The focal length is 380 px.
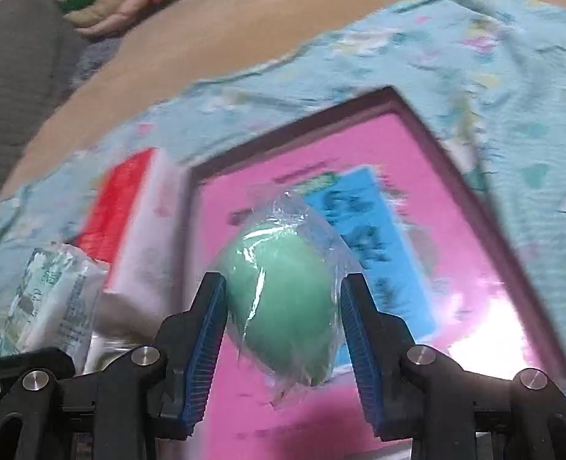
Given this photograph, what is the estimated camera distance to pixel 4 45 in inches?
41.37

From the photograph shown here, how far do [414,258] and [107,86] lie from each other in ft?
3.438

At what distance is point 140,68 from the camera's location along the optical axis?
36.62 inches

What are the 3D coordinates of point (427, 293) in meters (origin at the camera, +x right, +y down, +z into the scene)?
(0.092, 0.042, 0.229)

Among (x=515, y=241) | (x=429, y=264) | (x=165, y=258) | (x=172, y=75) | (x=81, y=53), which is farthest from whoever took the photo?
(x=81, y=53)

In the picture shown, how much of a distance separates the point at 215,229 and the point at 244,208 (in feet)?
0.110

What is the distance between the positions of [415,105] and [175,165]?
0.252 m

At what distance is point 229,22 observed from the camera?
2.778 feet

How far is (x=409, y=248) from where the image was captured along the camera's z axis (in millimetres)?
255

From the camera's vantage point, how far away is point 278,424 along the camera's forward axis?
0.213 meters

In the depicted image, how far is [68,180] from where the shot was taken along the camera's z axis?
637mm

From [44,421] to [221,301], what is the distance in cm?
6.7

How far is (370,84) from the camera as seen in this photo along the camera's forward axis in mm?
407

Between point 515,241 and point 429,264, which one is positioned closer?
point 515,241

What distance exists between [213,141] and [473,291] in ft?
1.237

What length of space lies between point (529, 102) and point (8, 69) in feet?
5.050

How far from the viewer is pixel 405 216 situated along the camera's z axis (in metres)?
0.274

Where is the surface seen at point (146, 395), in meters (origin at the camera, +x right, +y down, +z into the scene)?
(-0.029, 0.036, 0.073)

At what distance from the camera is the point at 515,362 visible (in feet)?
0.579

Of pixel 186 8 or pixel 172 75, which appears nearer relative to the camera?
pixel 172 75

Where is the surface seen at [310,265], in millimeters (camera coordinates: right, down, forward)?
(9, 12, 123)

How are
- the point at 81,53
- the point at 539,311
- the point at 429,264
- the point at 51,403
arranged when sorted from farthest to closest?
the point at 81,53
the point at 429,264
the point at 539,311
the point at 51,403

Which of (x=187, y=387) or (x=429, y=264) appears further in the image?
(x=429, y=264)
